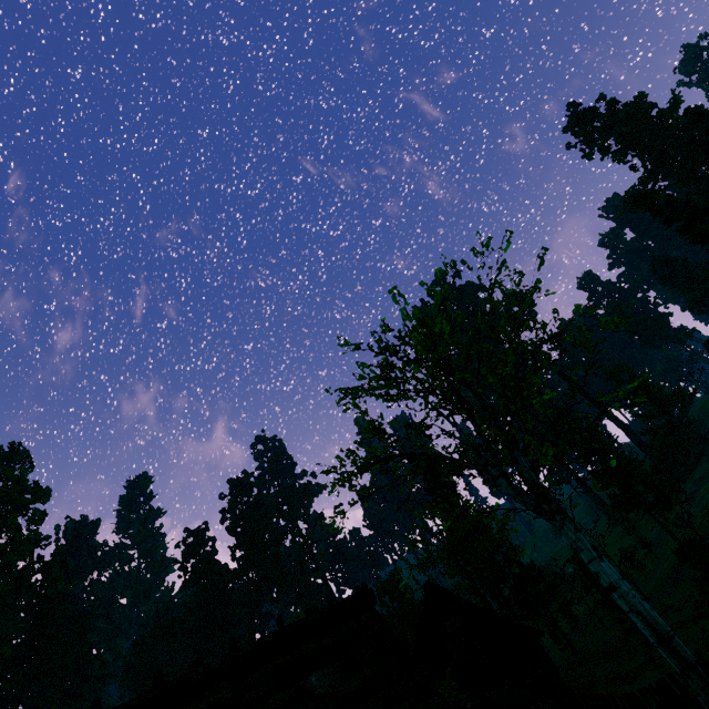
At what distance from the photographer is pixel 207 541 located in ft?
215

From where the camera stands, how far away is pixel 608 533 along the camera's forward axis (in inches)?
2452

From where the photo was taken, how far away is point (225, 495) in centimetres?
7325

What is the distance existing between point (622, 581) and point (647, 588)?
4062 cm

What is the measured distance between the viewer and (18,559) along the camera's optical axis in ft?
152

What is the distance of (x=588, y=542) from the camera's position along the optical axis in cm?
1091

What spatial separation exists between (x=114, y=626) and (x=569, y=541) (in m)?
100

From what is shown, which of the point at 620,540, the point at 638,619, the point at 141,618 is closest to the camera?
the point at 638,619

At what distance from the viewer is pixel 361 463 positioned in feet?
49.1

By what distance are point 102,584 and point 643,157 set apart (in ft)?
428

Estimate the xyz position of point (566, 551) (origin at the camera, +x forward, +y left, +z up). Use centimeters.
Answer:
(6550, -3920, -3633)

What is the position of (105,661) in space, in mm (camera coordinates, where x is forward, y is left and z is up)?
(51312, 35999, -44498)

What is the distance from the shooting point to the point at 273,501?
240ft

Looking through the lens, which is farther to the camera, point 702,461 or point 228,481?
point 228,481

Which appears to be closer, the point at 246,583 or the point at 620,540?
the point at 620,540

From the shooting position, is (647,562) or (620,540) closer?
(647,562)

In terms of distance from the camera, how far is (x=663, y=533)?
46.6m

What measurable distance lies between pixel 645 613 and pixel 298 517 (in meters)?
78.9

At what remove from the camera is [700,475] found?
44438mm

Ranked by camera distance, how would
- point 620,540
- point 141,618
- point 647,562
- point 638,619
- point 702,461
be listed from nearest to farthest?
point 638,619, point 647,562, point 702,461, point 620,540, point 141,618

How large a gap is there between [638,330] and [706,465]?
35673mm

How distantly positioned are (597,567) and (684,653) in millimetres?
2292

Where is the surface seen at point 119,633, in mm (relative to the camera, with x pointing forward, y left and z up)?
(76125, 50552, -59829)
